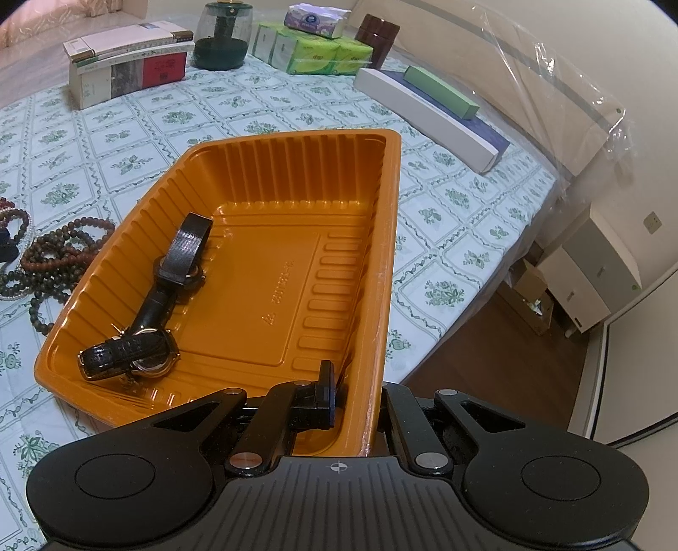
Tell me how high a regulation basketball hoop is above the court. A regulation basketball hoop is 10 feet, or about 3.05 metres, above the court.
camera to the tilted orange tray at (381, 237) distance pls 0.145 metres
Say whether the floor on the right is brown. Yes, it is brown
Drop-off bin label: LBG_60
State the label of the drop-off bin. LBG_60
am i right that the spot at (444, 303) is further from camera than the spot at (332, 227)
Return a boolean. true
What's the camera depth reading for the spot at (250, 174)? 0.280 metres
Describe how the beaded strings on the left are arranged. They are loosely piled together.
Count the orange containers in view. One orange container
